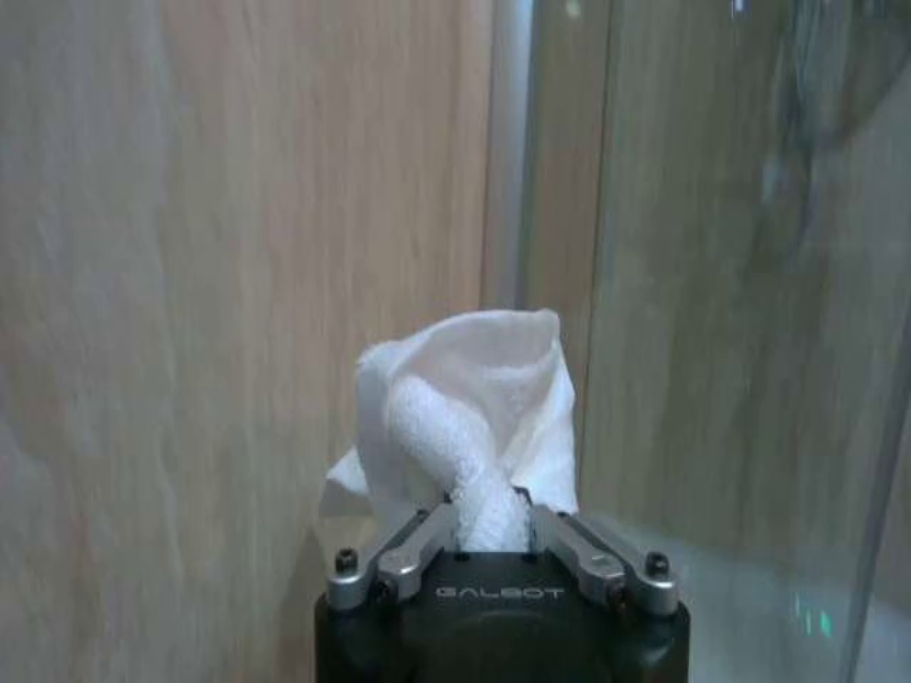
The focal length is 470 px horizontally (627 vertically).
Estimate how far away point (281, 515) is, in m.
0.287
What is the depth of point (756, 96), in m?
0.431
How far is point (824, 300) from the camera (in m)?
0.427
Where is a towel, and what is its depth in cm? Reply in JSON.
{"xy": [470, 429], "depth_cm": 19.6}
